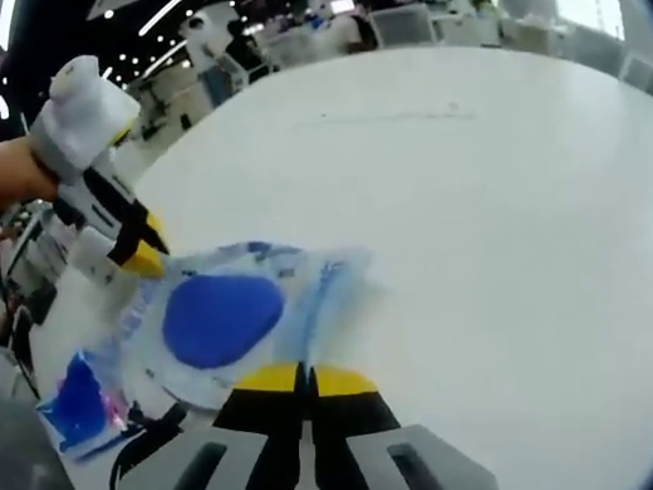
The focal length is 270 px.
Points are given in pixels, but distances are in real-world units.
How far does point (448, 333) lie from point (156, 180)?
0.57m

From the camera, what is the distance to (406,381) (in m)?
0.12

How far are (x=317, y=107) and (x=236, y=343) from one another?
416 mm

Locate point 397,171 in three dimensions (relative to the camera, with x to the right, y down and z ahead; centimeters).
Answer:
(6.7, -6.8, 23.6)

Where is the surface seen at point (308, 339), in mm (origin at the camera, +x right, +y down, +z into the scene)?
(-9, 50, 133)

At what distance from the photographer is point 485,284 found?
14.0 cm

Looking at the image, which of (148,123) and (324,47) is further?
(148,123)

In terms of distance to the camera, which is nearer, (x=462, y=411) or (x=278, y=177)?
(x=462, y=411)

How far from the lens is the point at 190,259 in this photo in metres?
0.22

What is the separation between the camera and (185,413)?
121mm

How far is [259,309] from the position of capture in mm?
157

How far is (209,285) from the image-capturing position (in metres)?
0.18

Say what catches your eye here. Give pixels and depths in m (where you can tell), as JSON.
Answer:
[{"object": "cable", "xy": [142, 447]}, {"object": "small blue packet", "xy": [79, 403]}, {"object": "bag", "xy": [274, 290], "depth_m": 0.164}]

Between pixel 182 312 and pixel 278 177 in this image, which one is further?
pixel 278 177

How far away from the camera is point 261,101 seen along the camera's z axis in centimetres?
60.7

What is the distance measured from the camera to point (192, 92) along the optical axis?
3431 millimetres

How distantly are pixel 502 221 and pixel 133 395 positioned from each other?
12.27 inches

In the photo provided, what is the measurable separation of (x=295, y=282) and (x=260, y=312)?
0.097ft
